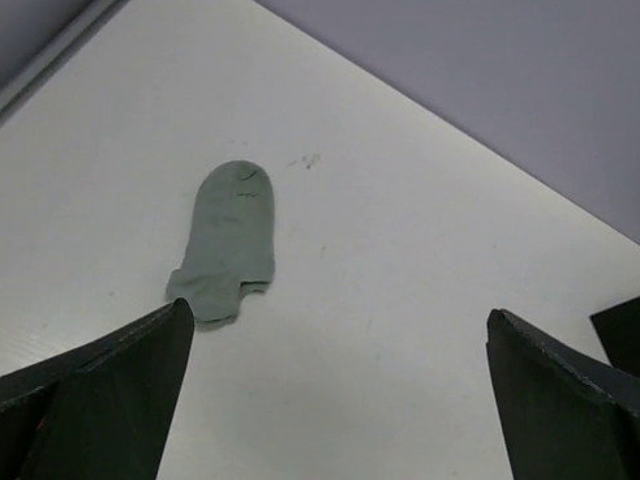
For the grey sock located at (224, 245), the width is 0.079 m.
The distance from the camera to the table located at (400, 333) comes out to 0.516 m.
